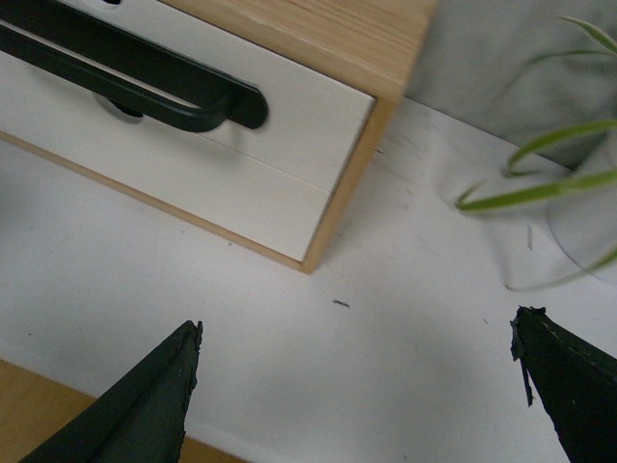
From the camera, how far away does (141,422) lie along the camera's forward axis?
0.238ft

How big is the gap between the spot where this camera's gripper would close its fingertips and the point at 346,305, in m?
0.26

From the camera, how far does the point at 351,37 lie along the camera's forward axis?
0.20 m

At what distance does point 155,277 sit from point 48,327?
0.276 ft

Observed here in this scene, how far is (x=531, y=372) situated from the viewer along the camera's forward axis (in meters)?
0.09

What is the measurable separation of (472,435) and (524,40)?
1.410 ft

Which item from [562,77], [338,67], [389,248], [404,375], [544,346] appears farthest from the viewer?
[562,77]

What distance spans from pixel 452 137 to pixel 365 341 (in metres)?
0.35

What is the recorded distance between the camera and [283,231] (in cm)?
32.2

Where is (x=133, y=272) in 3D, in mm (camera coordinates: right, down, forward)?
(-150, 31, 326)

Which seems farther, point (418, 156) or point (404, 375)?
point (418, 156)

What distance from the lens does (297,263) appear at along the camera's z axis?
35.5cm

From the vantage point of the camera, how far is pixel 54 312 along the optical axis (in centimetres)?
29.4

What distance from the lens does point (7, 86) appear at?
298mm

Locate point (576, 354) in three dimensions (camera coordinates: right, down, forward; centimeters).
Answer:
(5.5, 2.4, 7.9)

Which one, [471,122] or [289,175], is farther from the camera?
[471,122]

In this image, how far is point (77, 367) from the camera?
10.91 inches

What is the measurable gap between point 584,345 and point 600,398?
0.01m

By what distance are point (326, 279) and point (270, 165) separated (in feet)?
0.47

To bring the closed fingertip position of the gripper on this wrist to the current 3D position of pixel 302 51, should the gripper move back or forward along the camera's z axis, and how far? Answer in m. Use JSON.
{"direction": "forward", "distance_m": 0.093}

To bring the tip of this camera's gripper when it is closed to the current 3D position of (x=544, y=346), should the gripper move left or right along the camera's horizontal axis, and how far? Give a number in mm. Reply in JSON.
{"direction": "right", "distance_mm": 47}

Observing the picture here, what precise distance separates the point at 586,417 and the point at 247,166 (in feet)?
0.77

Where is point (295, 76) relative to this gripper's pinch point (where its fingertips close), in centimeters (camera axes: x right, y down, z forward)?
(-1.5, -10.8, 10.5)

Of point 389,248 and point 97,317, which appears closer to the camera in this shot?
point 97,317

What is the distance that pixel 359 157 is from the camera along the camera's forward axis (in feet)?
0.76

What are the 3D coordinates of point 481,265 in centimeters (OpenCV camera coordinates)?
(19.2, 3.3, 42.6)

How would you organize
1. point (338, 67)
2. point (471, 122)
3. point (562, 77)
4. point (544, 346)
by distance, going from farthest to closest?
point (471, 122)
point (562, 77)
point (338, 67)
point (544, 346)
